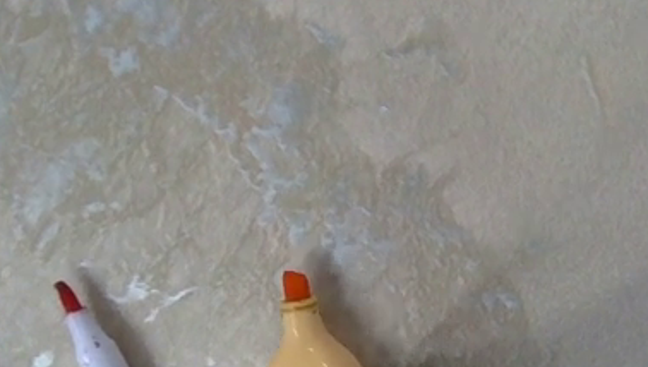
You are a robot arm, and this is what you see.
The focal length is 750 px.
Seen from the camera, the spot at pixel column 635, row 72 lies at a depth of 13.8 centimeters.
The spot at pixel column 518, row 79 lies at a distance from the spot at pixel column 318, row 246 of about 5.1 centimeters.
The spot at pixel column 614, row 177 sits 13.9 centimeters from the camera.
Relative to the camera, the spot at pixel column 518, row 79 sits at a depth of 14.2 centimeters.
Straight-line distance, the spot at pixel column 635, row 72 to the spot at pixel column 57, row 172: 11.6 centimeters.
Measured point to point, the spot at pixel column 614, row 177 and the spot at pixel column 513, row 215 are 2.1 centimeters apart.
